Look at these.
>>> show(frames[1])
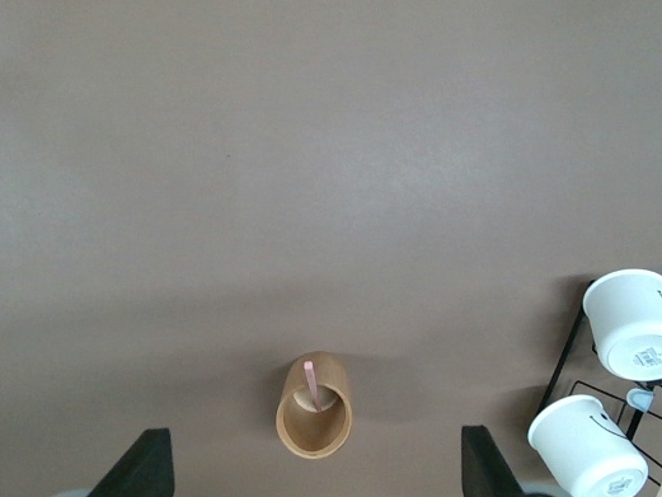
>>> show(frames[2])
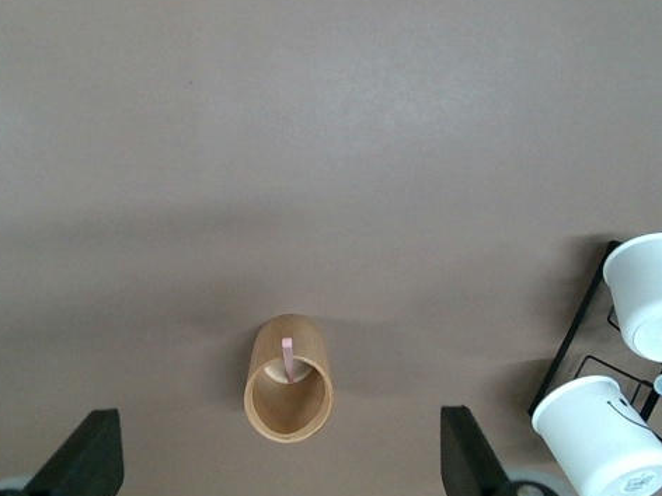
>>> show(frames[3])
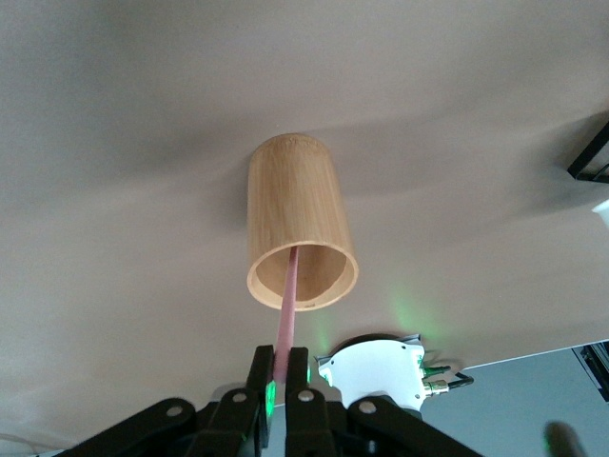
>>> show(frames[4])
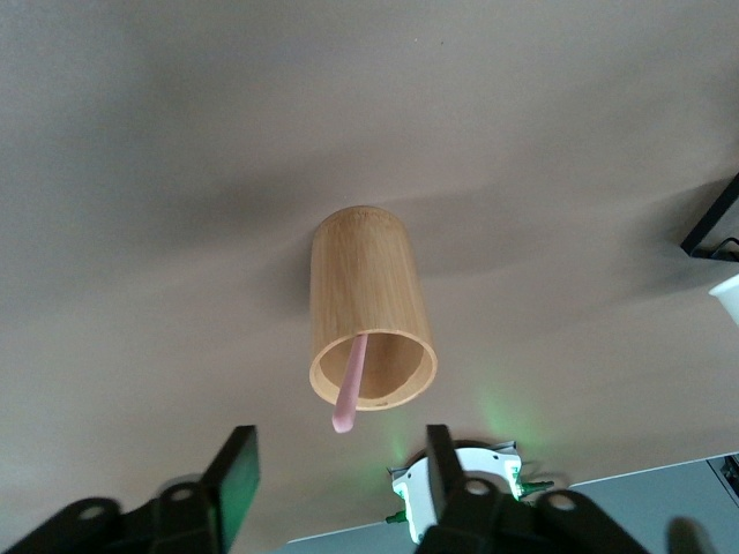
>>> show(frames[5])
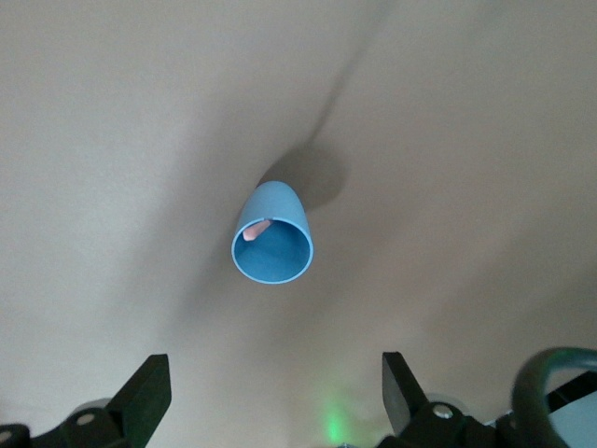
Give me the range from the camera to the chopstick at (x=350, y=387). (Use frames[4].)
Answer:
Looks like 0.187 meters.
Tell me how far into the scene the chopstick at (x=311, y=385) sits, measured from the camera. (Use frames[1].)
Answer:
Close to 0.510 meters.
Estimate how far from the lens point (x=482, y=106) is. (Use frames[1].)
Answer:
The depth is 0.614 meters.
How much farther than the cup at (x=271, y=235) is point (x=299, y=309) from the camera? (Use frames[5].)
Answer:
0.114 meters more distance.
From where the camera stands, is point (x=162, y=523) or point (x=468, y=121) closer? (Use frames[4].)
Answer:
That's point (x=162, y=523).
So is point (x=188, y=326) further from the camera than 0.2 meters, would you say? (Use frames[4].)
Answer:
Yes.
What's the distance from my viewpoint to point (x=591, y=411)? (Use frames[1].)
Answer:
Looks like 0.525 meters.
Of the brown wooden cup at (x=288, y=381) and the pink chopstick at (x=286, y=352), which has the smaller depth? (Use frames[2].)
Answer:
Pretty sure it's the pink chopstick.
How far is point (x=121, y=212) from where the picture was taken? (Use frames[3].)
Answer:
About 0.365 meters from the camera.
